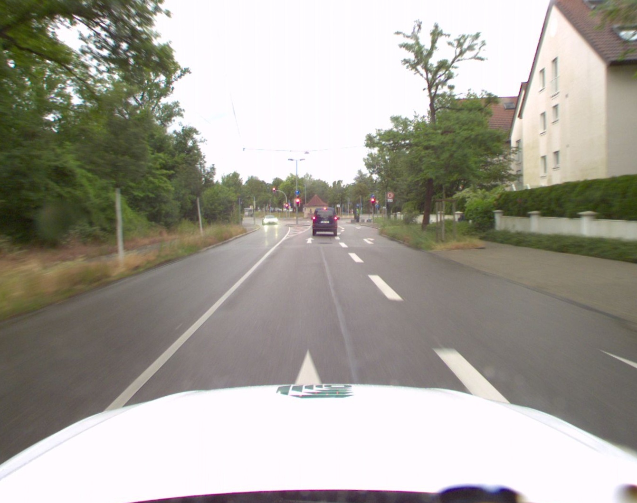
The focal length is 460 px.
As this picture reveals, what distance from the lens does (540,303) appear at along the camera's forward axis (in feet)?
25.5

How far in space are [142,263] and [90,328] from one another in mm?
7646

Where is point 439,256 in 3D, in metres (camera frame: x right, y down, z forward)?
(4.16, 0.10, 16.13)

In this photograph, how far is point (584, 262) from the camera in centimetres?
1289

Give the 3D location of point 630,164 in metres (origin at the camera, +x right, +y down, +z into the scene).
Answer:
(14.02, -3.92, 20.79)

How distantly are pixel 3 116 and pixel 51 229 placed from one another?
5.02m

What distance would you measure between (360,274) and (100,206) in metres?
18.1

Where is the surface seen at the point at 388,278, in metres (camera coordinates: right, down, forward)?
(1.57, 0.57, 10.60)

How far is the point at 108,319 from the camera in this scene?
6.99 meters

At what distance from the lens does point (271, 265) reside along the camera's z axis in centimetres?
1282

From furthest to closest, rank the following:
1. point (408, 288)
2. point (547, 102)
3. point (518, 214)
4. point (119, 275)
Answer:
1. point (547, 102)
2. point (518, 214)
3. point (119, 275)
4. point (408, 288)

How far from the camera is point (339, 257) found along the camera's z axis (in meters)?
15.2

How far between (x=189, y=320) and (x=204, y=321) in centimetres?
20

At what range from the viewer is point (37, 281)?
8598mm

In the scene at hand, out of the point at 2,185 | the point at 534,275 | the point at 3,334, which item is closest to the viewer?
the point at 3,334

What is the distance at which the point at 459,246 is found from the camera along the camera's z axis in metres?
18.4

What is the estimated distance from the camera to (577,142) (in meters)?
23.9

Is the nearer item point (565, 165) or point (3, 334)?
point (3, 334)

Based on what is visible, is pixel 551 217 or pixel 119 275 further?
pixel 551 217

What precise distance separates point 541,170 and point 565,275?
21.0m

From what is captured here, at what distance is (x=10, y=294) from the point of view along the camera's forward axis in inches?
306

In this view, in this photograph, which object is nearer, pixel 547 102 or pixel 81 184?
pixel 81 184

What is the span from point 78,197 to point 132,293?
16.0 metres
